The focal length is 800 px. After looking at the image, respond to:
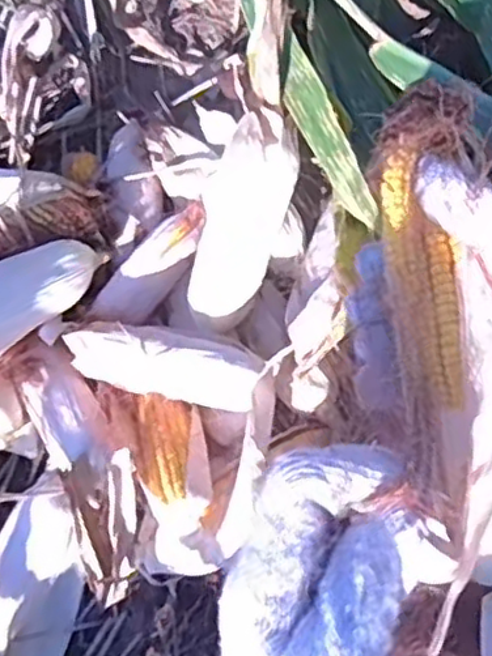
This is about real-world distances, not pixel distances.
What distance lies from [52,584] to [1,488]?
0.106 metres

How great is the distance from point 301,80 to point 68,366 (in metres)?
0.358

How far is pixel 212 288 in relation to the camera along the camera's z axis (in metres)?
0.786

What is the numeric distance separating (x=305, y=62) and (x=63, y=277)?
31.7 cm

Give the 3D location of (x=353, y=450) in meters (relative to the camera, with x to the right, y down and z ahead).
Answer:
(0.037, 0.041, 0.272)

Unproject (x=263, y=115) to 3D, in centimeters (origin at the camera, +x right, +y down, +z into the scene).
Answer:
(1.8, -21.0, 77.6)

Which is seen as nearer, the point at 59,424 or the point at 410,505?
the point at 410,505

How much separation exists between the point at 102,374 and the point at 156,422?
0.069 m

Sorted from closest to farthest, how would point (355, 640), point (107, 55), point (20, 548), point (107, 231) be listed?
point (355, 640) < point (20, 548) < point (107, 231) < point (107, 55)

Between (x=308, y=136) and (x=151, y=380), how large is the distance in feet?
0.921

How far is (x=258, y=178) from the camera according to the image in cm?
78.5

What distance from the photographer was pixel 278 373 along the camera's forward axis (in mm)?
796

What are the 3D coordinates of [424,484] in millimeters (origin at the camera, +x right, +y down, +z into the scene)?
(61, 53, 274)

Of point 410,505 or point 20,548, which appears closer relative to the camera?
point 410,505

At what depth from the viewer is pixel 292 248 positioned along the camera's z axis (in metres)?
0.828

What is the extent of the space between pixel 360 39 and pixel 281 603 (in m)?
0.725

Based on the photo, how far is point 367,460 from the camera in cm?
27.0

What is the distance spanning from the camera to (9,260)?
800 mm

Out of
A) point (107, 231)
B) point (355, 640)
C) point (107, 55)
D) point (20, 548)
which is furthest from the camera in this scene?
point (107, 55)

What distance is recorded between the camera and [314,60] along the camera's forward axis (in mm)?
780

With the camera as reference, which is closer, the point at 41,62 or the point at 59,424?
the point at 59,424

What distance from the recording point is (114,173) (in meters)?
0.891

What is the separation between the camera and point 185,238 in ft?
2.726
